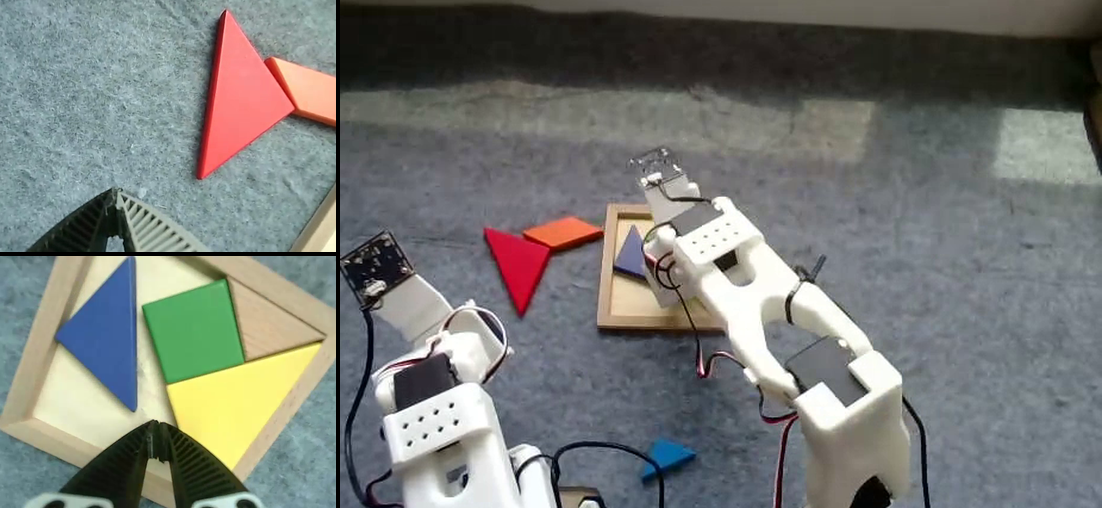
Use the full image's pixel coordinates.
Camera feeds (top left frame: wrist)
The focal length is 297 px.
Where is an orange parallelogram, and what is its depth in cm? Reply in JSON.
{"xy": [314, 91], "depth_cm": 16.8}
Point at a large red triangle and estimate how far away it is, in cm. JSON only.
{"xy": [239, 100], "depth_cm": 16.3}
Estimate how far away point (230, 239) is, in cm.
16.7
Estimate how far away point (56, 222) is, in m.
0.159
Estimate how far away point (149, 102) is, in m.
0.167
